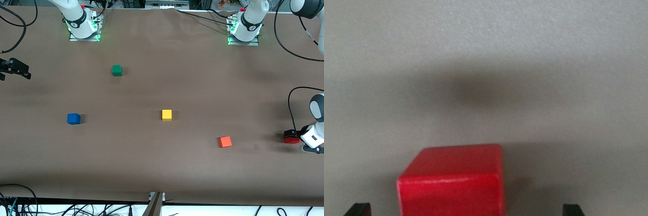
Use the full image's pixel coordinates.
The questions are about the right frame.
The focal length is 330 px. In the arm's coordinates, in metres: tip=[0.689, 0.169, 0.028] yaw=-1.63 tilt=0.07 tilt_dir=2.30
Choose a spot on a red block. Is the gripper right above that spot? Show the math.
Red block: pixel (454, 207)
Spot straight below the gripper: (467, 211)
Gap right in the image ≈ -0.005 m
Gap up in the image ≈ 0.007 m
Image right, in the arm's axes = (cos(yaw), sin(yaw)) = (cos(-1.63), sin(-1.63)) = (-0.059, -0.998)
Image up, in the arm's axes = (-sin(yaw), cos(yaw)) = (0.998, -0.059)
Move = gap right × image right + gap up × image up = -0.005 × (-0.059, -0.998) + 0.007 × (0.998, -0.059) = (0.007, 0.005) m
Goal = tip + move = (0.689, 0.169) + (0.007, 0.005) = (0.696, 0.174) m
Length of the move = √(0.007² + 0.005²) = 0.009 m
Lined up (within 0.02 m)? 0.009 < 0.02, so yes
